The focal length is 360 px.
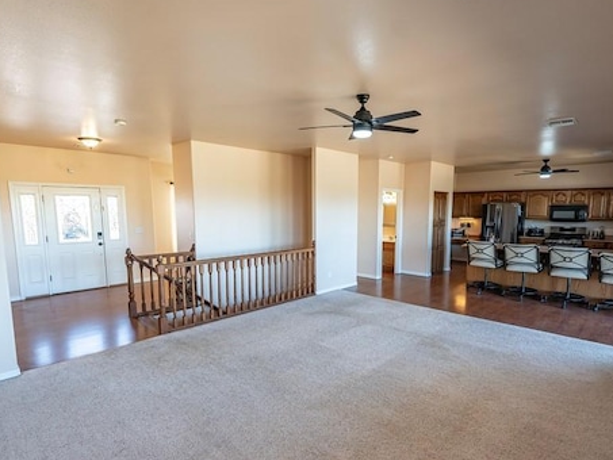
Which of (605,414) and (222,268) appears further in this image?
(222,268)

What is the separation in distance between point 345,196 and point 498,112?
10.9ft

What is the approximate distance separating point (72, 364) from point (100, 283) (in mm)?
4182

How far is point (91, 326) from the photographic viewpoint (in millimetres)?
5029

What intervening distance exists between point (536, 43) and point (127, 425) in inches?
155

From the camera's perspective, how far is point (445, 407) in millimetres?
2735

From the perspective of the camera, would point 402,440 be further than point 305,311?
No

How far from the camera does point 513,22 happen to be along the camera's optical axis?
2172mm

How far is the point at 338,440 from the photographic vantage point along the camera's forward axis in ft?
7.88

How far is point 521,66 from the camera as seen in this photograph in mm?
2827

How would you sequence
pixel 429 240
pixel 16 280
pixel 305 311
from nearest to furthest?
1. pixel 305 311
2. pixel 16 280
3. pixel 429 240

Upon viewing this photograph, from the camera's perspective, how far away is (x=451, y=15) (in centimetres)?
213

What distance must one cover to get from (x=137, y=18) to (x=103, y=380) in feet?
9.77

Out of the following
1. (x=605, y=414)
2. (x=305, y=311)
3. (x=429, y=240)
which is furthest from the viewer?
(x=429, y=240)

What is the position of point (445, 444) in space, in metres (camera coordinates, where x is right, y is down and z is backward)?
(0.95, 1.45, -2.31)

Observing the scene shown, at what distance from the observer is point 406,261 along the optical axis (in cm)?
862

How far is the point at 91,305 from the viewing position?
622 cm

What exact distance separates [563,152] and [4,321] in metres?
8.75

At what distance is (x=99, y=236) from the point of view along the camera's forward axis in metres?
7.46

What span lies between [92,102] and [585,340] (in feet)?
20.0

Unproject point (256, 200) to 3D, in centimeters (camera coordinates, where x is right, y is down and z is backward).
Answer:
(-90, -51, -686)

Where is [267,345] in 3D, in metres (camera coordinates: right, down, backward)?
(-0.44, 1.34, -4.15)

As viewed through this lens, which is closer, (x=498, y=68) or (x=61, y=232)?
(x=498, y=68)
